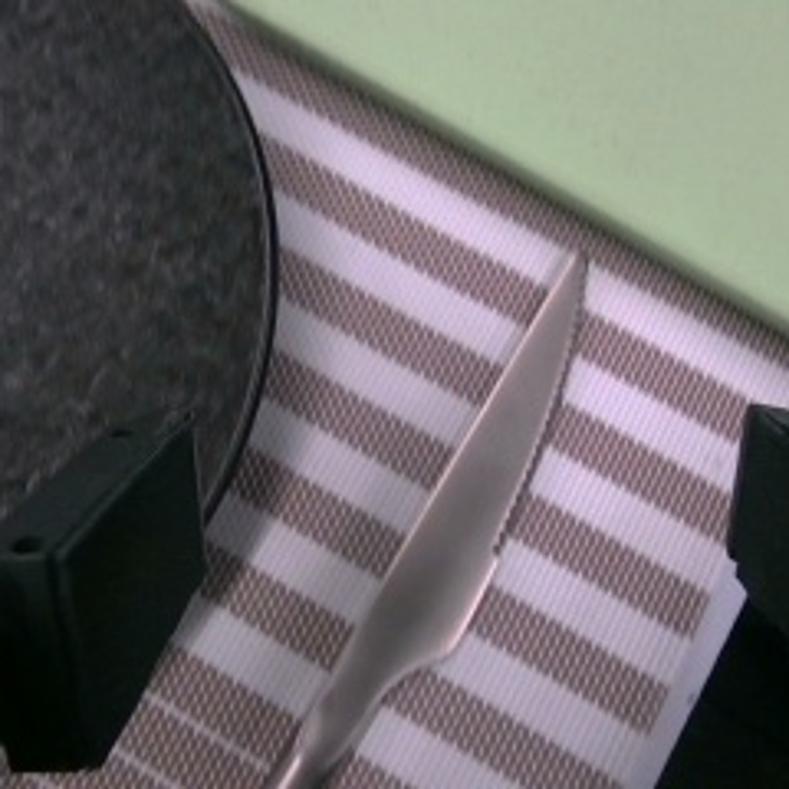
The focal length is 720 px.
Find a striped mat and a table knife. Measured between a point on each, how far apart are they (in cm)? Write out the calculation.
Striped mat: pixel (402, 330), depth ~ 17.6 cm
Table knife: pixel (468, 511), depth ~ 16.6 cm
Offset across the image ~ 4.6 cm
Depth offset = 17.6 - 16.6 = 1.0 cm
Distance = sqrt(offset across the image**2 + depth offset**2) = sqrt(4.6**2 + 1.0**2) = 4.7 cm
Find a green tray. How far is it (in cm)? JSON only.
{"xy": [784, 162], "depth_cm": 18.2}
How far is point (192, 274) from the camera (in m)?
0.167
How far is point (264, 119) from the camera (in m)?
0.184
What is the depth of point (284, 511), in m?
0.169
